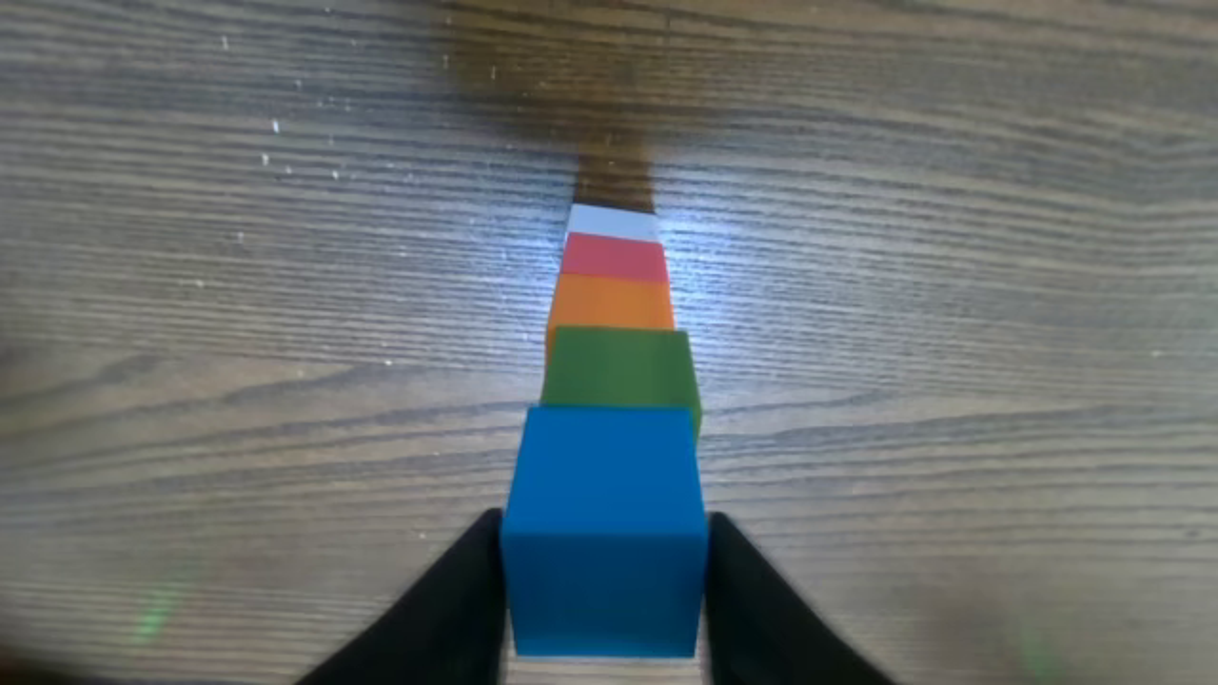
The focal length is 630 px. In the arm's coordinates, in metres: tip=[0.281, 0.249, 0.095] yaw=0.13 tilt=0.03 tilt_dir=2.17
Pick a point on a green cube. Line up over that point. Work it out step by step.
Green cube: at (619, 368)
Where the gripper would land: (608, 540)
Offset right in the image ≈ 0.001 m
Offset up in the image ≈ 0.022 m
Image right, in the arm's axes = (cos(yaw), sin(yaw)) = (cos(0.13), sin(0.13)) = (0.992, 0.130)
Image up, in the arm's axes = (-sin(yaw), cos(yaw)) = (-0.130, 0.992)
Move = offset right · image right + offset up · image up = 0.001 · (0.992, 0.130) + 0.022 · (-0.130, 0.992) = (-0.002, 0.022) m
New position = tip + move = (0.281, 0.249) + (-0.002, 0.022) = (0.279, 0.271) m
Length of the move = √((-0.002)² + 0.022²) = 0.022 m
Lined up before the move (within 0.02 m)? 0.022 ≥ 0.02, so no
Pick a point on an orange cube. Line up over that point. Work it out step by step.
Orange cube: at (598, 301)
Where the gripper would land: (608, 540)
Offset right in the image ≈ -0.003 m
Offset up in the image ≈ 0.023 m
Image right, in the arm's axes = (cos(yaw), sin(yaw)) = (cos(0.13), sin(0.13)) = (0.992, 0.130)
Image up, in the arm's axes = (-sin(yaw), cos(yaw)) = (-0.130, 0.992)
Move = offset right · image right + offset up · image up = -0.003 · (0.992, 0.130) + 0.023 · (-0.130, 0.992) = (-0.006, 0.022) m
New position = tip + move = (0.281, 0.249) + (-0.006, 0.022) = (0.275, 0.271) m
Length of the move = √((-0.006)² + 0.022²) = 0.023 m
Lined up before the move (within 0.02 m)? 0.023 ≥ 0.02, so no
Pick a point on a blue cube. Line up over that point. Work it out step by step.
Blue cube: at (602, 535)
Where the gripper would land: (608, 540)
Offset right in the image ≈ -0.001 m
Offset up in the image ≈ 0.017 m
Image right, in the arm's axes = (cos(yaw), sin(yaw)) = (cos(0.13), sin(0.13)) = (0.992, 0.130)
Image up, in the arm's axes = (-sin(yaw), cos(yaw)) = (-0.130, 0.992)
Move = offset right · image right + offset up · image up = -0.001 · (0.992, 0.130) + 0.017 · (-0.130, 0.992) = (-0.003, 0.017) m
New position = tip + move = (0.281, 0.249) + (-0.003, 0.017) = (0.278, 0.266) m
Length of the move = √((-0.003)² + 0.017²) = 0.017 m
Lined up before the move (within 0.02 m)? 0.017 < 0.02, so yes
